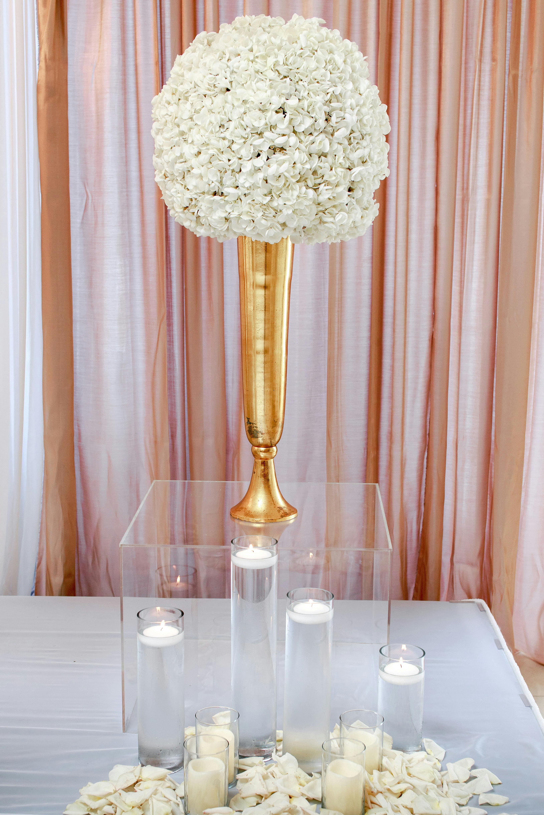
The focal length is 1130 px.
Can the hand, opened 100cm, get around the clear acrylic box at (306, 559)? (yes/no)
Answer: yes
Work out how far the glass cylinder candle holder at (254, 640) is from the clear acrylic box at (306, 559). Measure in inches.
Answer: 8.0
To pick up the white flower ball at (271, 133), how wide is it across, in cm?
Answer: 43.0
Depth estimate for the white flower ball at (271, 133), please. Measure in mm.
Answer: 1939
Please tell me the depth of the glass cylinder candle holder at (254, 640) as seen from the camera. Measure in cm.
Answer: 197.6
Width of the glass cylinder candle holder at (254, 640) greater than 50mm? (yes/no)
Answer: yes
